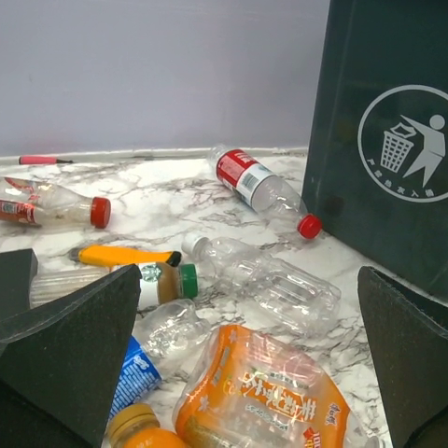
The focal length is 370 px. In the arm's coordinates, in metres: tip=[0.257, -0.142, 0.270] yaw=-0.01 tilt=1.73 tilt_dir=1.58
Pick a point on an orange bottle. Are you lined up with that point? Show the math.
Orange bottle: pixel (134, 428)
Going straight down, the gripper lands: below the image
Error right in the image ≈ -0.074 m
Error up in the image ≈ 0.018 m
Image right, in the arm's axes = (cos(yaw), sin(yaw)) = (cos(-0.01), sin(-0.01)) = (1.000, -0.010)
Image up, in the arm's axes = (-sin(yaw), cos(yaw)) = (0.010, 1.000)
Move = error right * image right + error up * image up = -0.074 * (1.000, -0.010) + 0.018 * (0.010, 1.000) = (-0.074, 0.019) m
Target = tip + move = (0.257, -0.142) + (-0.074, 0.019) = (0.183, -0.123) m
Length of the move = sqrt((-0.074)^2 + 0.019^2) = 0.076 m
Lined up (within 0.02 m)? 0.076 >= 0.02, so no
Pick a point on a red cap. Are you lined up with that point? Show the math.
Red cap: pixel (311, 226)
Going straight down, the gripper lands: below the image
Error right in the image ≈ 0.097 m
Error up in the image ≈ 0.288 m
Image right, in the arm's axes = (cos(yaw), sin(yaw)) = (cos(-0.01), sin(-0.01)) = (1.000, -0.010)
Image up, in the arm's axes = (-sin(yaw), cos(yaw)) = (0.010, 1.000)
Move = error right * image right + error up * image up = 0.097 * (1.000, -0.010) + 0.288 * (0.010, 1.000) = (0.100, 0.287) m
Target = tip + move = (0.257, -0.142) + (0.100, 0.287) = (0.357, 0.145) m
Length of the move = sqrt(0.100^2 + 0.287^2) = 0.304 m
Lined up (within 0.02 m)? 0.304 >= 0.02, so no
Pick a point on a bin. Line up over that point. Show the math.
Bin: pixel (435, 154)
Going straight down, the gripper lands: below the image
Error right in the image ≈ 0.193 m
Error up in the image ≈ 0.238 m
Image right, in the arm's axes = (cos(yaw), sin(yaw)) = (cos(-0.01), sin(-0.01)) = (1.000, -0.010)
Image up, in the arm's axes = (-sin(yaw), cos(yaw)) = (0.010, 1.000)
Move = error right * image right + error up * image up = 0.193 * (1.000, -0.010) + 0.238 * (0.010, 1.000) = (0.195, 0.236) m
Target = tip + move = (0.257, -0.142) + (0.195, 0.236) = (0.452, 0.094) m
Length of the move = sqrt(0.195^2 + 0.236^2) = 0.306 m
Lined up before the move (within 0.02 m)? 0.306 >= 0.02, so no
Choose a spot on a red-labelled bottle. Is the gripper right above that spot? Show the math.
Red-labelled bottle: pixel (24, 201)
Going straight down, the gripper lands: below the image
Error right in the image ≈ -0.281 m
Error up in the image ≈ 0.276 m
Image right, in the arm's axes = (cos(yaw), sin(yaw)) = (cos(-0.01), sin(-0.01)) = (1.000, -0.010)
Image up, in the arm's axes = (-sin(yaw), cos(yaw)) = (0.010, 1.000)
Move = error right * image right + error up * image up = -0.281 * (1.000, -0.010) + 0.276 * (0.010, 1.000) = (-0.278, 0.279) m
Target = tip + move = (0.257, -0.142) + (-0.278, 0.279) = (-0.021, 0.137) m
Length of the move = sqrt((-0.278)^2 + 0.279^2) = 0.394 m
Lined up (within 0.02 m)? 0.394 >= 0.02, so no
